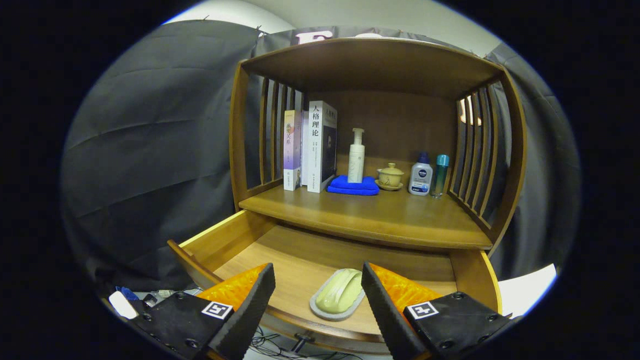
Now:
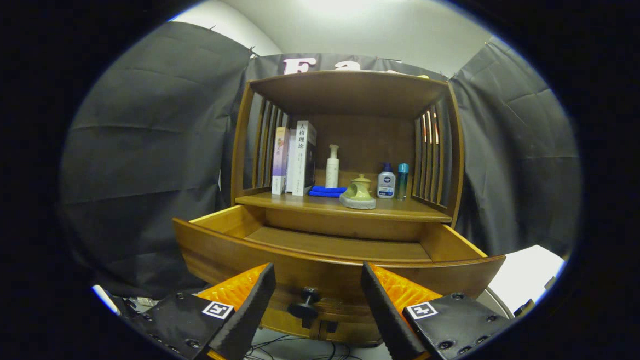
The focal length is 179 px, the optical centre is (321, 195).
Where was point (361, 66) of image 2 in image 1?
[383, 37]
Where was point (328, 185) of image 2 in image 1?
[351, 177]
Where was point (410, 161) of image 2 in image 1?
[451, 152]
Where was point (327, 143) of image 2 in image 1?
[350, 125]
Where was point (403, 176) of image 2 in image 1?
[441, 169]
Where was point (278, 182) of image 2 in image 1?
[290, 177]
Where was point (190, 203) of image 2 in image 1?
[207, 190]
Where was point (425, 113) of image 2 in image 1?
[471, 95]
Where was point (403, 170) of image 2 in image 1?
[442, 162]
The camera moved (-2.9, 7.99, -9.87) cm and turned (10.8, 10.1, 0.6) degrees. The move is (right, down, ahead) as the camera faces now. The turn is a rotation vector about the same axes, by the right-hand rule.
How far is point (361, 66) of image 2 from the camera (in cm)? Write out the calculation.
In image 1: (383, 37)
Lens distortion: too large to triangulate
Estimated depth ≈ 112.3 cm
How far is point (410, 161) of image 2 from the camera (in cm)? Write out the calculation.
In image 1: (451, 152)
Lens distortion: too large to triangulate
Estimated depth ≈ 65.3 cm
